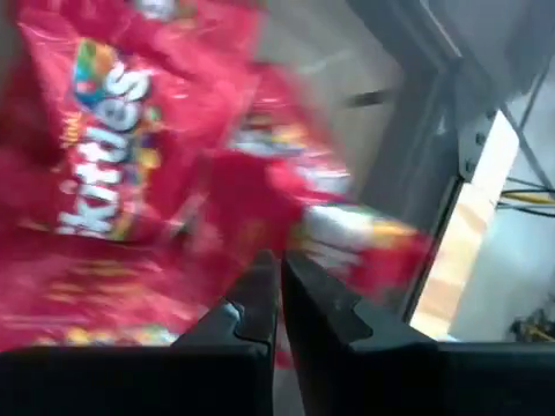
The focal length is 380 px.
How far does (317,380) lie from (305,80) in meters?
0.14

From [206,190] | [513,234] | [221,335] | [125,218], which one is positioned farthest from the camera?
[513,234]

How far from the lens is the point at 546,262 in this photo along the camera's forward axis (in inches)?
104.59

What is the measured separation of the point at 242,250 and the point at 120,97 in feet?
0.22

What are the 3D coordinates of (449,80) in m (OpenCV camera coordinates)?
(0.107, -0.080, 0.242)

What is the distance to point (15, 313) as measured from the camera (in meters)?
0.11

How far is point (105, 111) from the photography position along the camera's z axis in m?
0.11

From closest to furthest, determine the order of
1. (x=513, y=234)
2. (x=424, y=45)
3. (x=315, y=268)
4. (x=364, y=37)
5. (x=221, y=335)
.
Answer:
1. (x=221, y=335)
2. (x=315, y=268)
3. (x=364, y=37)
4. (x=424, y=45)
5. (x=513, y=234)

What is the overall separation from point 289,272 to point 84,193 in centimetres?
6.4

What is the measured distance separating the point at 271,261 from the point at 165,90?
6.8cm

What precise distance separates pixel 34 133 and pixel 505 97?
12.41 inches

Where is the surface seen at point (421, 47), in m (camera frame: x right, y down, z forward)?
(0.083, -0.093, 0.224)

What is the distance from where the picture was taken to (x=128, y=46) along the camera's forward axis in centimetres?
11.5

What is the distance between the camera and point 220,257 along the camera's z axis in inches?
5.55

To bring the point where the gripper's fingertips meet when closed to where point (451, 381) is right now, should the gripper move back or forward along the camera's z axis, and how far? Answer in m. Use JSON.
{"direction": "back", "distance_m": 0.072}

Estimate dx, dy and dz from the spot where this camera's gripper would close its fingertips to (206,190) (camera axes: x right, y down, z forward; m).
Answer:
(-0.029, -0.024, 0.028)

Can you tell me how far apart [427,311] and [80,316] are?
257 mm

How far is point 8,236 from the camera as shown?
0.11 m

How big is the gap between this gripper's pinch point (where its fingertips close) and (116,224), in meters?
0.06

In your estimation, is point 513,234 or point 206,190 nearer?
point 206,190

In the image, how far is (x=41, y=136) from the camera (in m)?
0.10

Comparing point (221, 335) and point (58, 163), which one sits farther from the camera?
point (58, 163)

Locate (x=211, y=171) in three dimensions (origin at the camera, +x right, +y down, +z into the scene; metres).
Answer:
(-0.024, -0.013, 0.136)

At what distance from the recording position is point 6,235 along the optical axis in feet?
0.35

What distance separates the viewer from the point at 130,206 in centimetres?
11.6

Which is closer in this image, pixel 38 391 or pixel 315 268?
pixel 38 391

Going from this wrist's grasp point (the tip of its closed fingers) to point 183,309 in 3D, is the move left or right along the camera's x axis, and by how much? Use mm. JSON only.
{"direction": "left", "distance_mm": 38}
